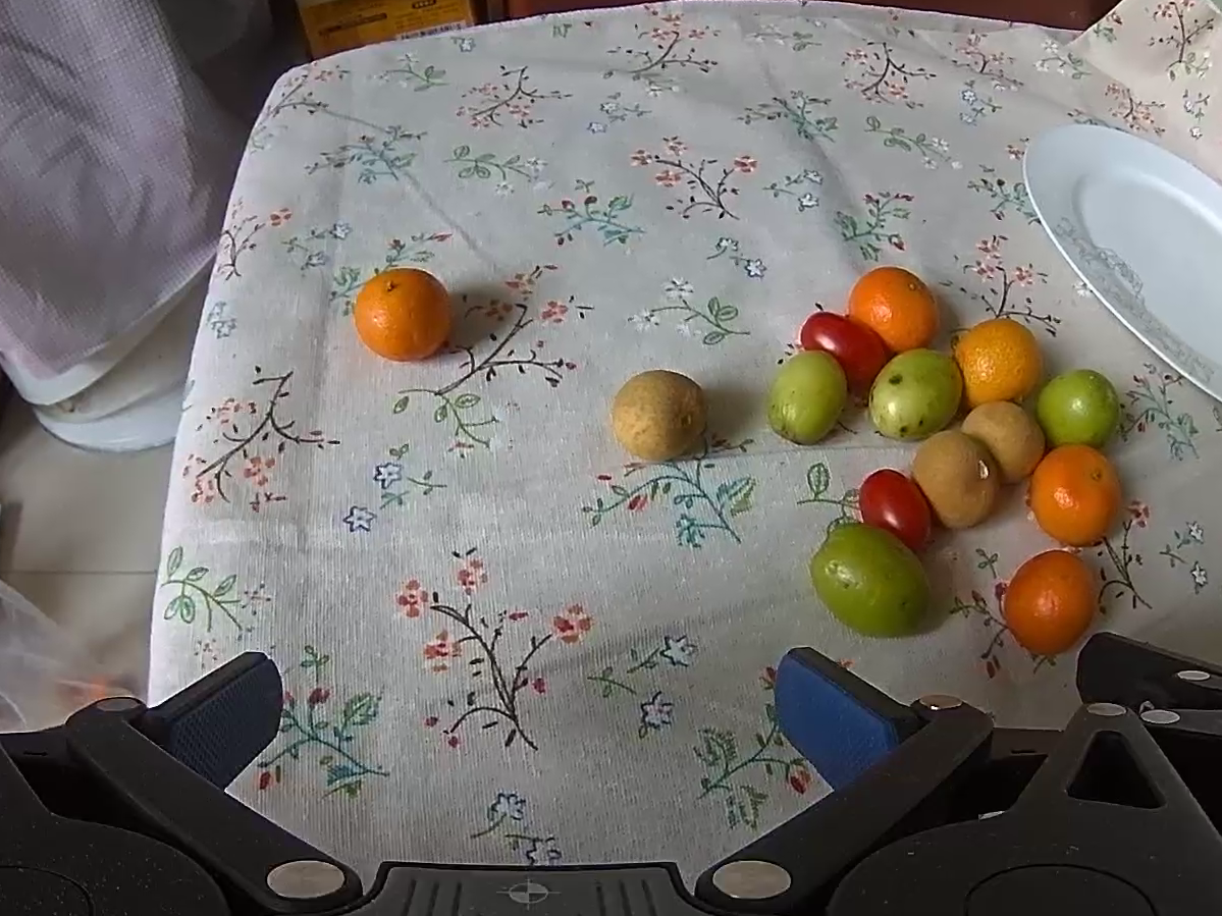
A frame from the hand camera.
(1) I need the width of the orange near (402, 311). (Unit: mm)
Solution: About 32 mm.
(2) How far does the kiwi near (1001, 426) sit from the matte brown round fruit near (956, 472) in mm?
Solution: I'd say 29 mm.
